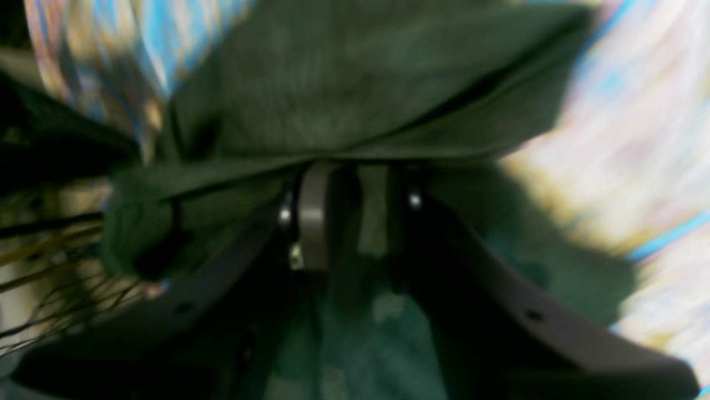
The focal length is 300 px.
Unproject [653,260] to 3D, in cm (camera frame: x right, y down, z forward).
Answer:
(12.1, 2.4, 12.1)

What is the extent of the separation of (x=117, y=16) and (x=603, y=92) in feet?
0.868

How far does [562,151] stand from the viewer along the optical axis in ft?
0.411

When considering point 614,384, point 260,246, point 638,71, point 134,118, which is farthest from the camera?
point 134,118

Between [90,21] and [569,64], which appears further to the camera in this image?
[90,21]

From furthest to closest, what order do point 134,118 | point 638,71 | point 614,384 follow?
point 134,118
point 638,71
point 614,384

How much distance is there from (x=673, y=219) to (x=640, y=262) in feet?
0.067

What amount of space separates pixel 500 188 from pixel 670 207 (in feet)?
0.212

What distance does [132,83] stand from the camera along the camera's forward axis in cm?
19.2

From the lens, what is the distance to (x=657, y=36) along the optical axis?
110 millimetres

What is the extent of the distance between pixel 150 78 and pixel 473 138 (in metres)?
0.193

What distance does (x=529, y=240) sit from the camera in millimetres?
124

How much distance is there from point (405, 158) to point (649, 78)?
0.312 feet

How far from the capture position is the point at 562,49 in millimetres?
114

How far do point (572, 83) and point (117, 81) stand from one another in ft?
0.829

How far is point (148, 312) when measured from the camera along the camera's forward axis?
0.181 feet

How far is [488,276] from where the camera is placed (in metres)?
0.064

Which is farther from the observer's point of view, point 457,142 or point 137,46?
point 137,46

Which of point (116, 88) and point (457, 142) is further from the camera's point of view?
point (116, 88)

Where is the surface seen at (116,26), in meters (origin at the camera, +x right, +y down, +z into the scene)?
(-0.150, -0.109, 0.189)

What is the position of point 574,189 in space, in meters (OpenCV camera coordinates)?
(0.092, -0.004, 0.126)

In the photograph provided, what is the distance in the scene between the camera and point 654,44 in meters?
0.110

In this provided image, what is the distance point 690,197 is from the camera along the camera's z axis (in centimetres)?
11.4
